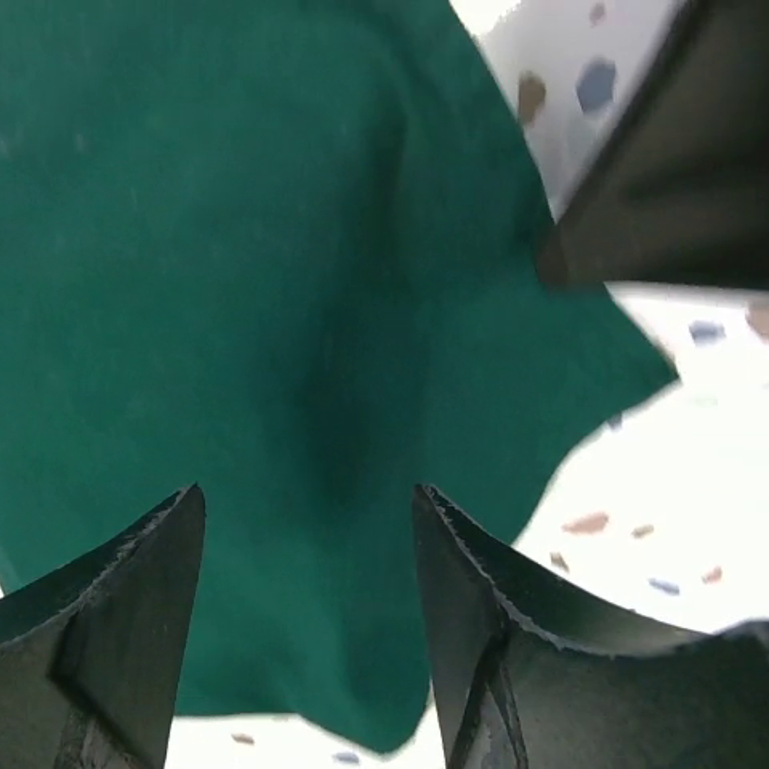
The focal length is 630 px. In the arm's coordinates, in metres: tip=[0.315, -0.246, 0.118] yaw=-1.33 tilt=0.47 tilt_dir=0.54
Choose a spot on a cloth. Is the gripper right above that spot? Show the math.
Cloth: pixel (210, 244)
Going straight down, the gripper lands at: (350, 372)
Offset right in the picture: about -0.046 m
Offset up in the picture: about 0.045 m
Picture right, in the arm's axes = (cos(yaw), sin(yaw)) = (cos(-1.33), sin(-1.33)) = (0.238, -0.971)
Picture up, in the arm's axes = (-sin(yaw), cos(yaw)) = (0.971, 0.238)
Move = offset right * picture right + offset up * picture up = -0.046 * (0.238, -0.971) + 0.045 * (0.971, 0.238) = (0.033, 0.055) m
Target = tip + move = (0.315, -0.246) + (0.033, 0.055) = (0.348, -0.191) m
Length of the move = sqrt(0.033^2 + 0.055^2) = 0.064 m
Lined up (within 0.02 m)? 0.064 >= 0.02, so no
